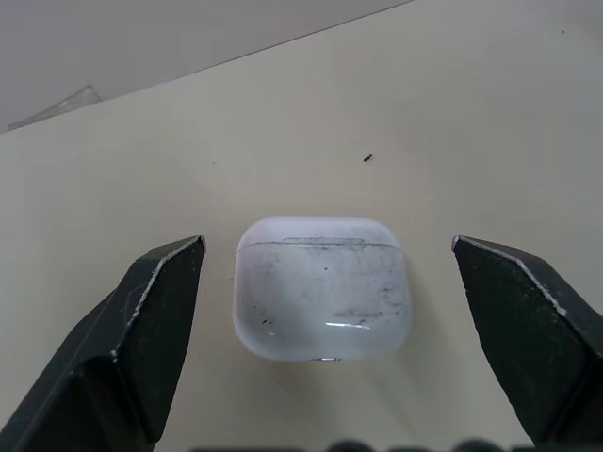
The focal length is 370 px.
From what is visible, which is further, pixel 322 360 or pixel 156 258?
pixel 322 360

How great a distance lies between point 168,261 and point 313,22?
187 millimetres

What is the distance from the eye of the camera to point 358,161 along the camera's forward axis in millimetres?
152

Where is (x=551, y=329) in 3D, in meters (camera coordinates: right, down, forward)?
(0.044, 0.018, 0.064)

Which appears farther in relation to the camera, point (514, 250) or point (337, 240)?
point (337, 240)

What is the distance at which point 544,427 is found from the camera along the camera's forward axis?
0.065m

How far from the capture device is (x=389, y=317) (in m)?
0.113

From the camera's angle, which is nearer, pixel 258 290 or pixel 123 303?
pixel 123 303

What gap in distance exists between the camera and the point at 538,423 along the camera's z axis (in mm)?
67

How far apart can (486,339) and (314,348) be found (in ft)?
0.153

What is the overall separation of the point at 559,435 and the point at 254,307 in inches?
2.97

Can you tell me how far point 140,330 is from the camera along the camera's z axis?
6.3 centimetres

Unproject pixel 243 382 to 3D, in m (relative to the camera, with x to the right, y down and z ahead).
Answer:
(-0.015, 0.041, 0.097)

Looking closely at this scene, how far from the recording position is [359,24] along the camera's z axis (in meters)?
0.214

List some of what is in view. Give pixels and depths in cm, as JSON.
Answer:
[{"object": "white earbud case", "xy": [320, 287], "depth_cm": 11.5}]

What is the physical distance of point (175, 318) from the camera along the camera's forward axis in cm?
7.6

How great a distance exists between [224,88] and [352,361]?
0.133 m

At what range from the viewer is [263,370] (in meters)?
0.101
